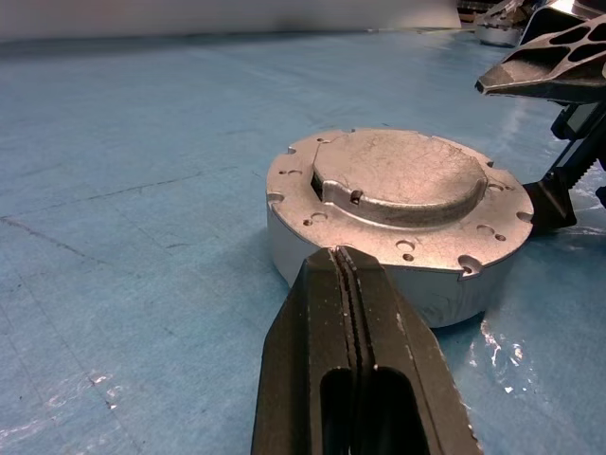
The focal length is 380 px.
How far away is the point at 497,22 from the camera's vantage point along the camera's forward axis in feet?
2.665

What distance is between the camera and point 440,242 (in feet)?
0.389

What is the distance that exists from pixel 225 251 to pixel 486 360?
0.104 metres

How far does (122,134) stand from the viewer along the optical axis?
0.247 meters

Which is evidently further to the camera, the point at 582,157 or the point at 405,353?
the point at 582,157

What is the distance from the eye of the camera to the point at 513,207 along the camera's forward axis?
5.28 inches

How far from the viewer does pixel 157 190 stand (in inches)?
7.56

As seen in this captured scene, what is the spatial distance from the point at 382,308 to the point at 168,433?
0.066 meters

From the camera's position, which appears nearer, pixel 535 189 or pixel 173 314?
pixel 173 314

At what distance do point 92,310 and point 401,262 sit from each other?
0.103 metres

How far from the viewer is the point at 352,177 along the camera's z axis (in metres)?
0.132

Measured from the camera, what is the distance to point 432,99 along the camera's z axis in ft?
1.261

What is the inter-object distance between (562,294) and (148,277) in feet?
0.536

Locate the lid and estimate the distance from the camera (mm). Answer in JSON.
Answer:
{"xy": [402, 185], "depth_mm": 130}

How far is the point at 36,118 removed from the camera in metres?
0.258

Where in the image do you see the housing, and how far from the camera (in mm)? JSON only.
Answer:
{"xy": [379, 275], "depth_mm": 82}

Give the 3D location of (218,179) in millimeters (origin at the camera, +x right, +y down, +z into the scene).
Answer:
(-47, -28, 206)

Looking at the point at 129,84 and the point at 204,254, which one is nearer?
the point at 204,254

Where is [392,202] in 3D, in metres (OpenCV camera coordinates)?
(0.029, -0.009, 0.122)
